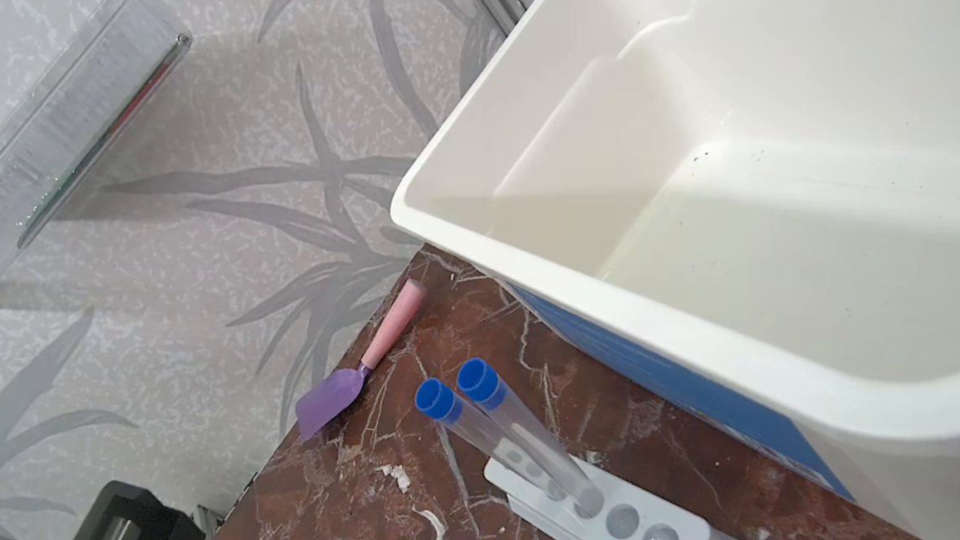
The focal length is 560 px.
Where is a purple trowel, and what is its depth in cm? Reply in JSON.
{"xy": [321, 405], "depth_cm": 62.7}
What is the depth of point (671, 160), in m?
0.44
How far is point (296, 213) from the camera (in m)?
0.70
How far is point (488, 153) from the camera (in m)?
0.39
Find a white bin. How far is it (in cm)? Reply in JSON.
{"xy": [830, 152], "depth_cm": 36.0}
